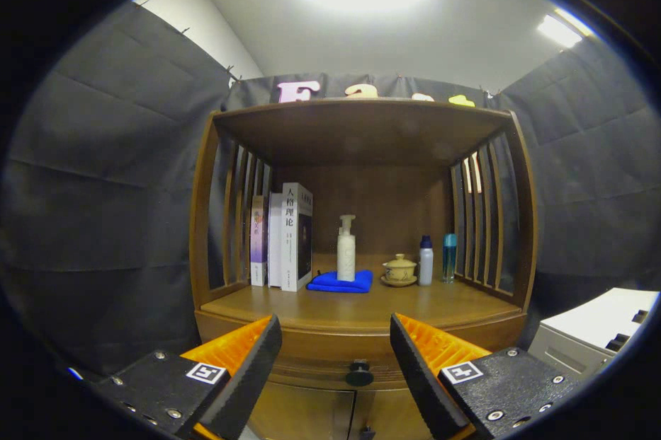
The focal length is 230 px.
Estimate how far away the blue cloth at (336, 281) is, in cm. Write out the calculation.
Actual span ~ 13.5 cm
Edges: (311, 281), (371, 281)
Apparent span = 371 - 311 = 60 px
Distance from the camera = focal length * actual span / apparent span = 230 * 13.5 / 60 = 51.8 cm
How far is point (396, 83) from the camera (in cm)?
137.7
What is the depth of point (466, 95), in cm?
130.9
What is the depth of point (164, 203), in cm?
81.1
